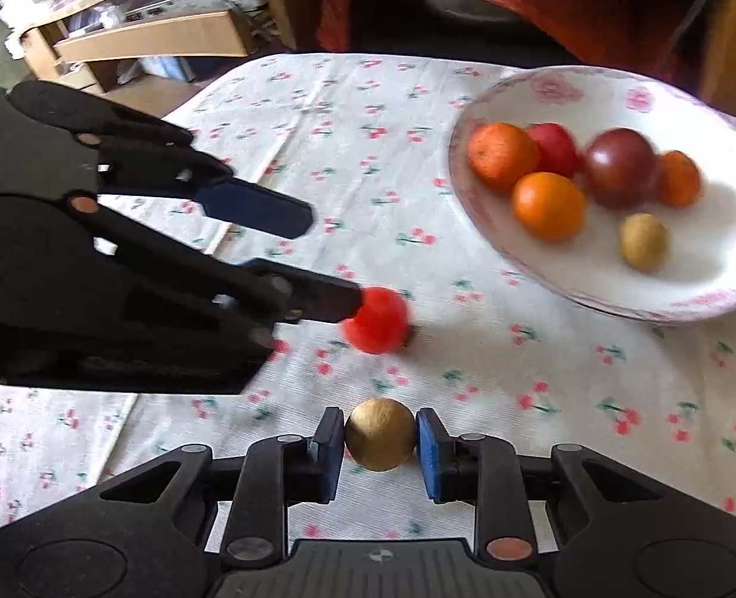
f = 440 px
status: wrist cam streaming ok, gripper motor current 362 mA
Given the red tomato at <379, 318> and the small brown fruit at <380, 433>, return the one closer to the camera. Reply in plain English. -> Between the red tomato at <379, 318> and the small brown fruit at <380, 433>, the one that comes first in depth is the small brown fruit.
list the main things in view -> two grippers, round fruit-like items, plate, patterned tablecloth
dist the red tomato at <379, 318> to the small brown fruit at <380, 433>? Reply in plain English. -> The direct distance between the red tomato at <379, 318> and the small brown fruit at <380, 433> works out to 6.2 cm.
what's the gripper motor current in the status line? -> The gripper motor current is 362 mA.
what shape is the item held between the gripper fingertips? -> round, like a ball
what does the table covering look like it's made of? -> It looks like printed fabric.
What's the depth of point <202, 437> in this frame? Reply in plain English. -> The distance from the camera to point <202, 437> is 18.8 cm.
